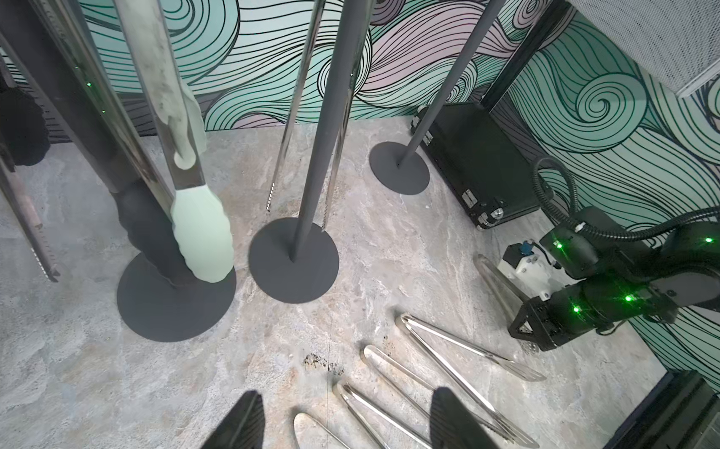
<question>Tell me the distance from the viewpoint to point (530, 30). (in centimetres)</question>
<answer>73</answer>
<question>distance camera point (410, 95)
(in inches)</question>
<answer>28</answer>
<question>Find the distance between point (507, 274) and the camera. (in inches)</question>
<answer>19</answer>
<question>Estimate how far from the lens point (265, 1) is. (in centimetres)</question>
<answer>44</answer>
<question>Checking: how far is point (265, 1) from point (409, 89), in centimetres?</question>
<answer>38</answer>
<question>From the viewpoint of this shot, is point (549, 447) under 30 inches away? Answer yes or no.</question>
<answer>Yes</answer>
